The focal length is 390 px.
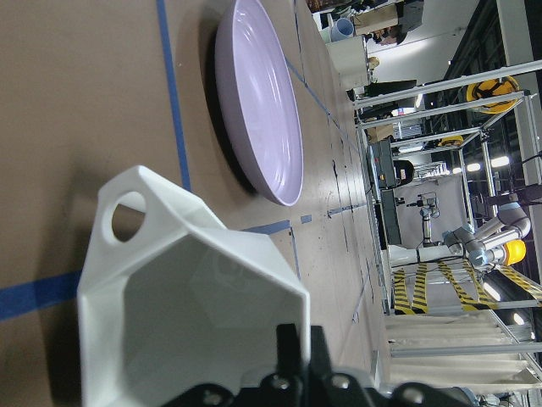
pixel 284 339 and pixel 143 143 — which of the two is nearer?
pixel 284 339

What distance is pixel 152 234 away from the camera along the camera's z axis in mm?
138

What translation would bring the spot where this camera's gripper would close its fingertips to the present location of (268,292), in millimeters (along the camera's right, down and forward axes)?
(-15, -19, 12)

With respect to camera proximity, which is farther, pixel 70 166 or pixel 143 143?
pixel 143 143

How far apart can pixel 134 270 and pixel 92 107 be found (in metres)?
0.081

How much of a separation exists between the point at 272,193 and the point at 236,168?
37 millimetres

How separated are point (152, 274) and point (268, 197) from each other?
0.188 m

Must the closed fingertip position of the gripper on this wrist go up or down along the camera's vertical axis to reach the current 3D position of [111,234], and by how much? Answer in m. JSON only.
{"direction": "up", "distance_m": 0.046}

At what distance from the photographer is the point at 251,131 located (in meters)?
0.370

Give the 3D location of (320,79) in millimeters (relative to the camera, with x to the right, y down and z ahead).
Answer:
(108, -291, 922)

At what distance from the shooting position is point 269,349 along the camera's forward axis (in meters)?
0.172

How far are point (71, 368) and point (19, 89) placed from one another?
0.341 feet

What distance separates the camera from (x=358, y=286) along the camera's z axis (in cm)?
104.6

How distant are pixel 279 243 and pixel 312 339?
0.907 feet

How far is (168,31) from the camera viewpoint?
10.01 inches

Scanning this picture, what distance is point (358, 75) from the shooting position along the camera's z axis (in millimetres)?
1516

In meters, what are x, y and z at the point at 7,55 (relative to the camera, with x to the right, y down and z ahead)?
(-0.096, -0.053, 0.139)

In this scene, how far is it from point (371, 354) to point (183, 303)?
3.368ft

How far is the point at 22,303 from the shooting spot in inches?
5.14

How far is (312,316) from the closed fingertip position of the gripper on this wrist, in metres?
0.363

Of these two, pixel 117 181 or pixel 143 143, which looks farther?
pixel 143 143

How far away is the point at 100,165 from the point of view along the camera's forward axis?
0.176 m

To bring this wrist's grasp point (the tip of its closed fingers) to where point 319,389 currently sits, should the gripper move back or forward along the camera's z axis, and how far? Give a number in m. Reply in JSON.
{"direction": "back", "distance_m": 0.047}

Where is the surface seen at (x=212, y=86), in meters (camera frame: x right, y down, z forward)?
(-0.049, -0.092, 0.307)

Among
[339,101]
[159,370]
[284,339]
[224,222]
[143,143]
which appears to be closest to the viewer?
[284,339]

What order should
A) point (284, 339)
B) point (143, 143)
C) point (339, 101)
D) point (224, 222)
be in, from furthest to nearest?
point (339, 101)
point (224, 222)
point (143, 143)
point (284, 339)

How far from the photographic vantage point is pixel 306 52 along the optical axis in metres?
0.787
